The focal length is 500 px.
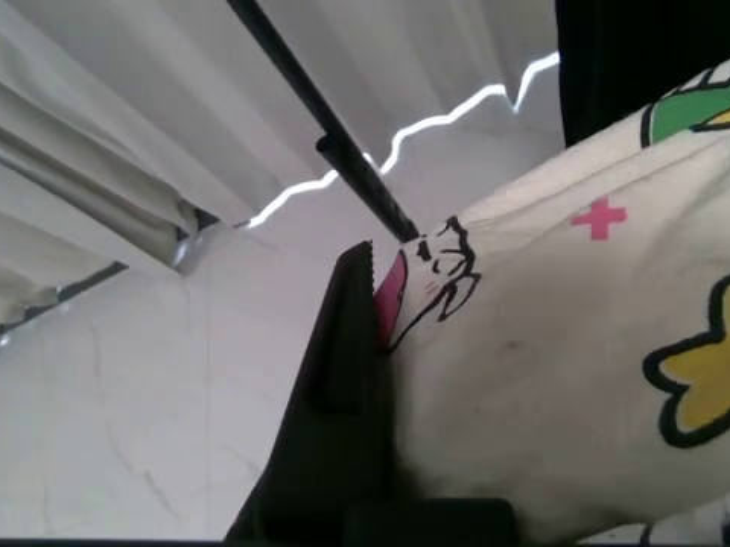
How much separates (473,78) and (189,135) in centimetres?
81.7

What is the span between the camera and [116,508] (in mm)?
1422

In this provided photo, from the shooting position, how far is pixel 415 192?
4.702 ft

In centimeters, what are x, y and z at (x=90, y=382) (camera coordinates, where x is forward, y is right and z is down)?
(172.6, -99.0, 39.3)

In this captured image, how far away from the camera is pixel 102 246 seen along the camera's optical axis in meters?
1.54

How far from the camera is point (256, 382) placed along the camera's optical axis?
4.550 ft

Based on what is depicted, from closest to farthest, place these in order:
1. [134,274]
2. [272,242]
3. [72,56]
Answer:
1. [72,56]
2. [272,242]
3. [134,274]

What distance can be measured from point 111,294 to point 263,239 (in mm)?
721

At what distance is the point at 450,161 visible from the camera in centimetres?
142.2

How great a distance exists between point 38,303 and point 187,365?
87.8 centimetres

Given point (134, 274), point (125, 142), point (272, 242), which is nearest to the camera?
point (125, 142)

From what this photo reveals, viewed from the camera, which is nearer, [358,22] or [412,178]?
[358,22]

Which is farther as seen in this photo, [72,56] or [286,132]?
[286,132]

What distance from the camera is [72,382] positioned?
5.805 ft

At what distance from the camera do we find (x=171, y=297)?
1710mm

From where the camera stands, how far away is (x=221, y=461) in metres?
1.32

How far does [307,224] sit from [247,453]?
70.1cm

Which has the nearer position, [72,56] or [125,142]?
[72,56]

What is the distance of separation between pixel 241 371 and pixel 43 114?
0.86 m

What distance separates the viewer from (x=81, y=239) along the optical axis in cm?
150.6

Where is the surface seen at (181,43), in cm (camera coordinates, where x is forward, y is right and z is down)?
(114.2, -43.3, -54.5)

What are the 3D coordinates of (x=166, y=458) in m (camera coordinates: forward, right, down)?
(1.418, -0.584, 0.546)

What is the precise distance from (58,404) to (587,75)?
194.5 centimetres
